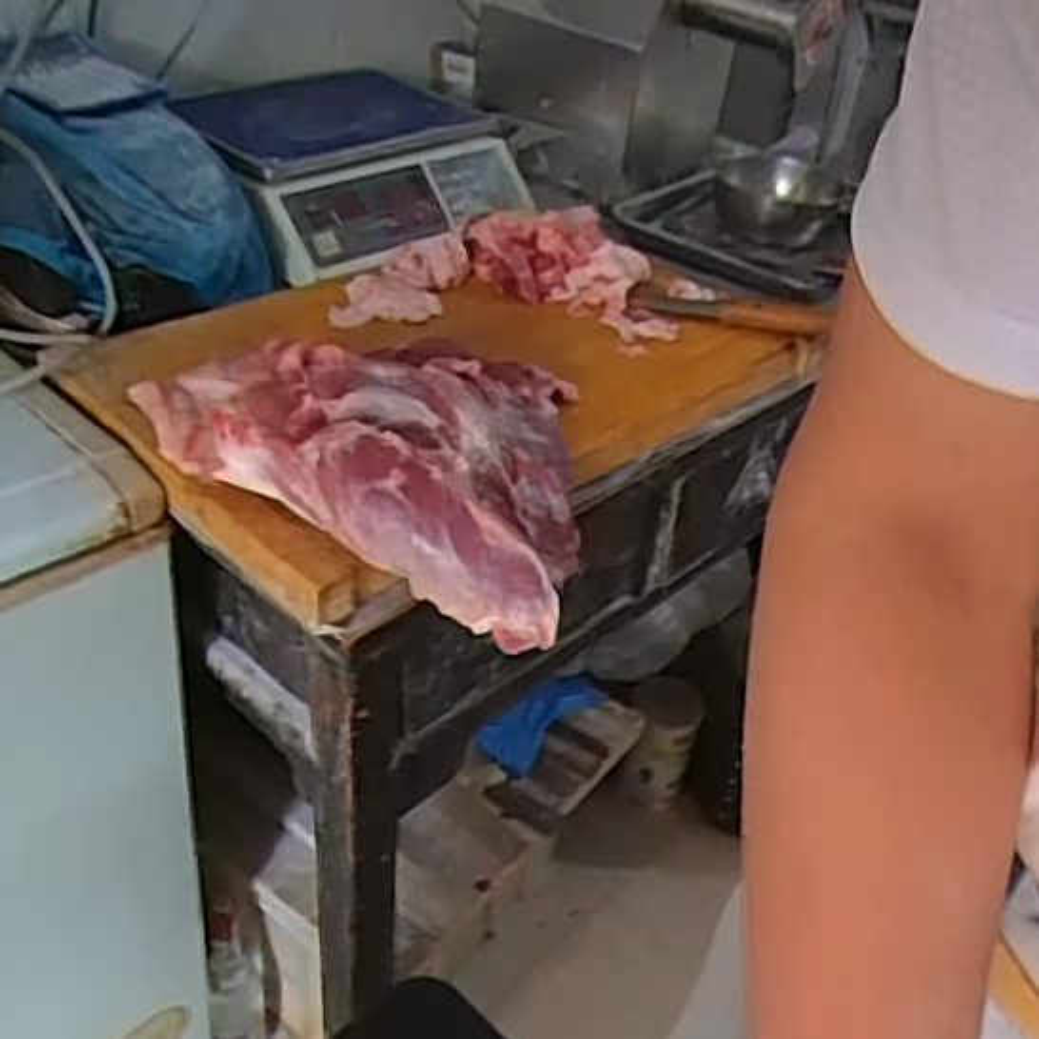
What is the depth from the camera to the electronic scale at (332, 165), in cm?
116.3
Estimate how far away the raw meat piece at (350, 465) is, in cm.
78.3
